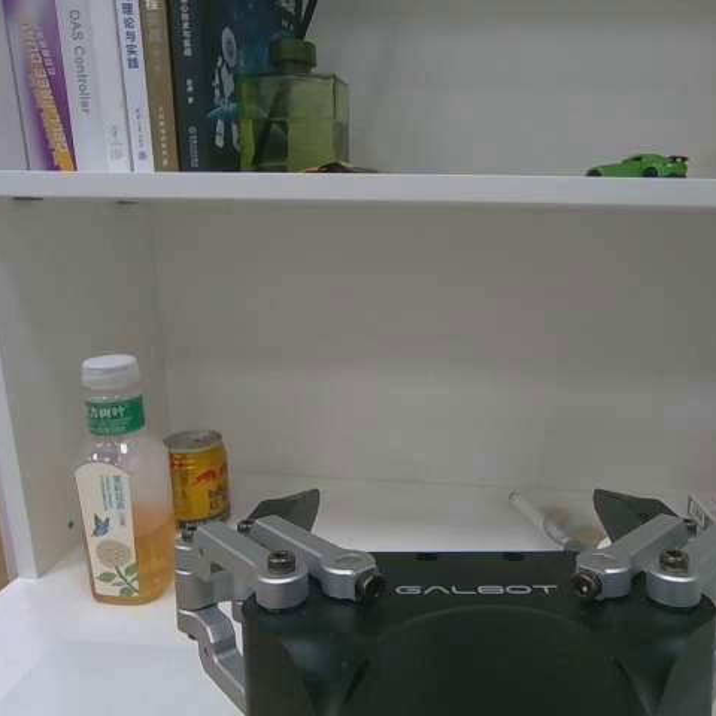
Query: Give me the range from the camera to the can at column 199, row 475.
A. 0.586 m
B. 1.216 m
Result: A
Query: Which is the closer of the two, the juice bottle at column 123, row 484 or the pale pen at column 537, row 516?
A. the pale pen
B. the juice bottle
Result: B
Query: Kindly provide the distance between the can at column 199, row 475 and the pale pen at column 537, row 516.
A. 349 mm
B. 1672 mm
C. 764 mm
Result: A
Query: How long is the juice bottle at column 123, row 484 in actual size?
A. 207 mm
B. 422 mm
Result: A
